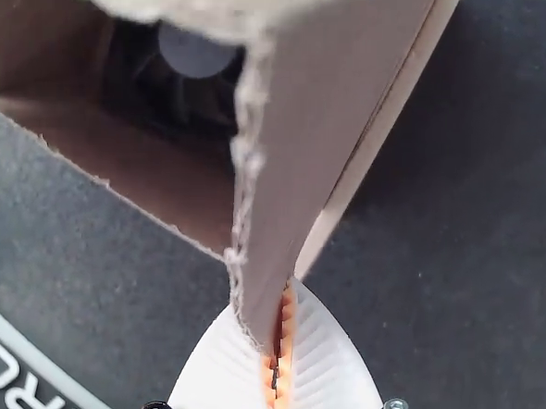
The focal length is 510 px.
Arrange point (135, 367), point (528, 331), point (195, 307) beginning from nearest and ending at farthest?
point (528, 331) → point (195, 307) → point (135, 367)

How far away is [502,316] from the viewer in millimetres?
234

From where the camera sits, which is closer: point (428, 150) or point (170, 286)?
point (428, 150)

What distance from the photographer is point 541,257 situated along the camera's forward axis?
0.220 metres

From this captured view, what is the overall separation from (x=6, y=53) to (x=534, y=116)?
0.250 m

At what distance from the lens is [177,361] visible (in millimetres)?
311

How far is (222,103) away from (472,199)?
0.421 feet

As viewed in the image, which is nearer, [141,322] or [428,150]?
[428,150]

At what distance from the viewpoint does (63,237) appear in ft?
1.031

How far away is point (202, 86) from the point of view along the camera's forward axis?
0.791ft

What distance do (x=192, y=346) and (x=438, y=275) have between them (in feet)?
0.508

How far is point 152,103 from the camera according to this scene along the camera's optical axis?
0.250 m

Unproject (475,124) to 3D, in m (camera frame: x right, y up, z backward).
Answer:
(0.093, 0.037, -0.216)

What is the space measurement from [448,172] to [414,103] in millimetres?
36

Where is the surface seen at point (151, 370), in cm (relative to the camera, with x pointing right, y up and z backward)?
(-8.2, -11.2, -32.2)

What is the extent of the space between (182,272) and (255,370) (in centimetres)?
18.1

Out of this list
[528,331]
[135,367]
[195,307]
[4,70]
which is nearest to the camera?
[4,70]

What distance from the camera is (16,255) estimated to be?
33.9 centimetres

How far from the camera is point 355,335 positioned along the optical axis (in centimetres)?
26.4

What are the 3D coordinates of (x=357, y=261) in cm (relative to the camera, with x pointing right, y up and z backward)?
(4.2, -2.8, -25.3)

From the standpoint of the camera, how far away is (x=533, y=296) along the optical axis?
0.742 ft

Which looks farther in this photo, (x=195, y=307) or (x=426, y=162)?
(x=195, y=307)
